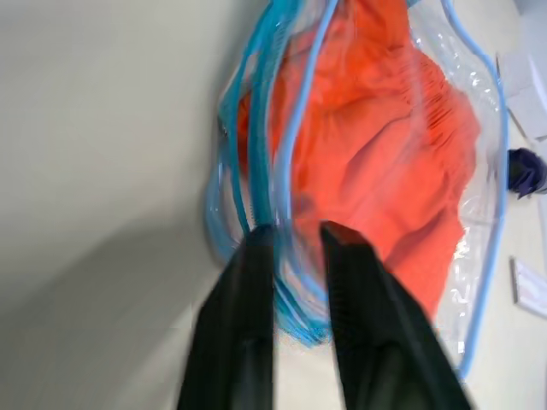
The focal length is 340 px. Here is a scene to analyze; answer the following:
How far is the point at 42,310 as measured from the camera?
0.288ft

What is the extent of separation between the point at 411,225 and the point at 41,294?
0.515ft

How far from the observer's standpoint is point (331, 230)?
3.48 inches

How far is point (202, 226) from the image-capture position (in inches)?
4.88

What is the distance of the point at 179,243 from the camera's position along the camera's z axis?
117mm

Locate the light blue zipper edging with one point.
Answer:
(281,162)

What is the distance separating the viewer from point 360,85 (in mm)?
157

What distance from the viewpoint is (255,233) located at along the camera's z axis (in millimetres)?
88

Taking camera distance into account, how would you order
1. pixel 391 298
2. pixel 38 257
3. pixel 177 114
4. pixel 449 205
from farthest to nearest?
pixel 449 205
pixel 177 114
pixel 38 257
pixel 391 298

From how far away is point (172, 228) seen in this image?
0.382ft

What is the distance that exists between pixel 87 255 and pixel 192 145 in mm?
54

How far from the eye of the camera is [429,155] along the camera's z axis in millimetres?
192

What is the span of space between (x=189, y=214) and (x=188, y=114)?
0.129ft

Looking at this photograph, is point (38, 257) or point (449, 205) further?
point (449, 205)

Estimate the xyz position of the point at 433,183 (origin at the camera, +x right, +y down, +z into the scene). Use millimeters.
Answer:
(93, -12, 189)

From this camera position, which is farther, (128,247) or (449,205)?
(449,205)

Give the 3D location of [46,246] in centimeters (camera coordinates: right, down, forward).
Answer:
(-6.1, 1.1, 9.1)

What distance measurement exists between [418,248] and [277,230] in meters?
0.11
